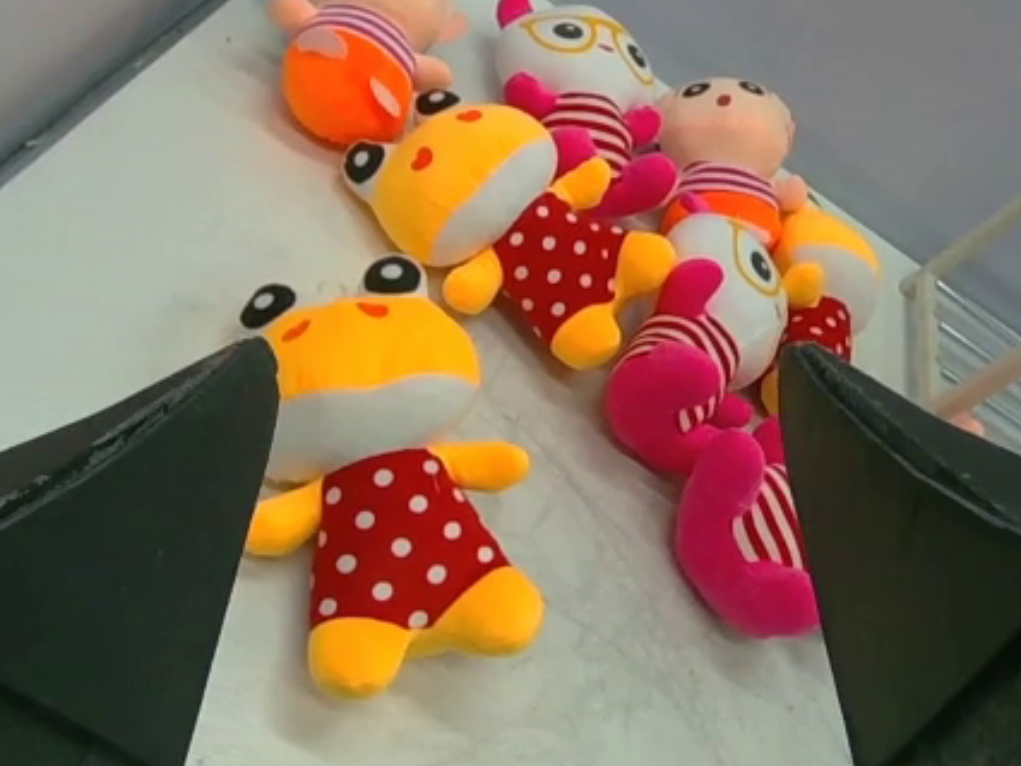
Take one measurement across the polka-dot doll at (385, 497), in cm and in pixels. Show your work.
Physical span ≈ 16.1 cm
Edge pixels: (335, 300), (425, 651)
Span in pixels = sqrt((425 - 335)^2 + (651 - 300)^2) = 362 px
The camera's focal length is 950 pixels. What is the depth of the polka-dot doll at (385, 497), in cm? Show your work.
Depth = focal length * physical span / span in pixels = 950 * 16.1 / 362 = 42.3 cm
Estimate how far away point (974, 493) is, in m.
0.085
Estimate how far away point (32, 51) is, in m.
0.487
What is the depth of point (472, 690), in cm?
45.1
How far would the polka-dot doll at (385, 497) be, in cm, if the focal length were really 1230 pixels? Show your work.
Depth = focal length * physical span / span in pixels = 1230 * 16.1 / 362 = 54.7 cm
